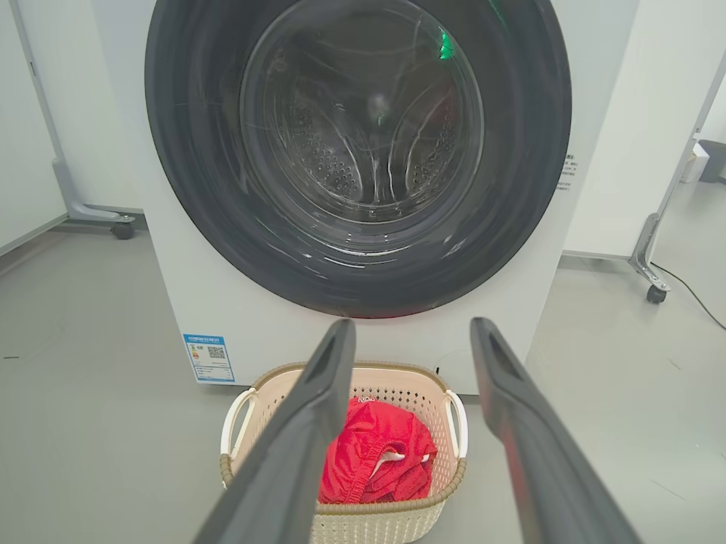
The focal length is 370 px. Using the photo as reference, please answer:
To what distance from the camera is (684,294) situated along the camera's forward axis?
1043 mm

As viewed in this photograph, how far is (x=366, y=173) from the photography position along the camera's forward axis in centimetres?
51.8

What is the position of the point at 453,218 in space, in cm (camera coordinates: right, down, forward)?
(12.0, -7.0, 48.5)

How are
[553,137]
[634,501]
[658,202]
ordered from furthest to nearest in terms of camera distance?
[658,202]
[634,501]
[553,137]

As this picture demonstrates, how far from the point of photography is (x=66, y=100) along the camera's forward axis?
983 mm

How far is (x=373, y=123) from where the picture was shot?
1.587ft

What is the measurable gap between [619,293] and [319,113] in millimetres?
1021

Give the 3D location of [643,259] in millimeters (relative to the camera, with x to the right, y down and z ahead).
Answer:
(886, -37, 1079)

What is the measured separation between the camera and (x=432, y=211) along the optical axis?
0.506m

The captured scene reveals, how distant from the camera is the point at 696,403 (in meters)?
0.672

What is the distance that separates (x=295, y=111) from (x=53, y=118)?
906mm

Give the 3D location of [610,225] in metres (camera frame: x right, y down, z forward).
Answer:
(0.757, -0.141, 1.058)

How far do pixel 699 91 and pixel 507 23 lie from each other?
894mm

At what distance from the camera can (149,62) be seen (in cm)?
41.9

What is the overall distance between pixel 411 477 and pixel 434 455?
0.048 m

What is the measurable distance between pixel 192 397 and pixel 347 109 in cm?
54.5

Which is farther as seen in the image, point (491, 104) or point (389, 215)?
point (389, 215)

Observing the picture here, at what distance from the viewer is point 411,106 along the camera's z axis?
18.03 inches

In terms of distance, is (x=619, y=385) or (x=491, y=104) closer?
(x=491, y=104)

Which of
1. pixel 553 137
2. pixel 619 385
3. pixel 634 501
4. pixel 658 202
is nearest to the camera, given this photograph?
pixel 553 137

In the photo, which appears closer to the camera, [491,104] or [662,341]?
[491,104]

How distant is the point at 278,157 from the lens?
50.1cm

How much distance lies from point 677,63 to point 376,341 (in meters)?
1.004
